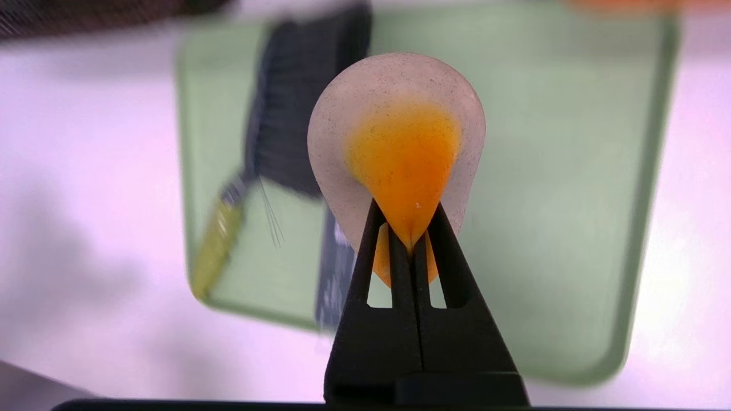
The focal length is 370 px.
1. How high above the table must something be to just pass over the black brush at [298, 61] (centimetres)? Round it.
6
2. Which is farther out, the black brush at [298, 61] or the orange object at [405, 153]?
black brush
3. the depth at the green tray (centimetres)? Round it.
26
